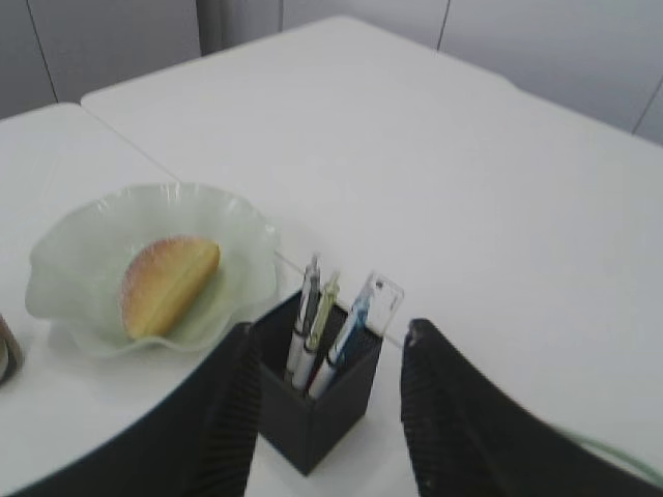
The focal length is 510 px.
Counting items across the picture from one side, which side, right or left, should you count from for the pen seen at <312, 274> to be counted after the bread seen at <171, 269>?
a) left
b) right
a
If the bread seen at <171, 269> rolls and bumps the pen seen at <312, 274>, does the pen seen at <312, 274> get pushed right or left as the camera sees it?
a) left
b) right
b
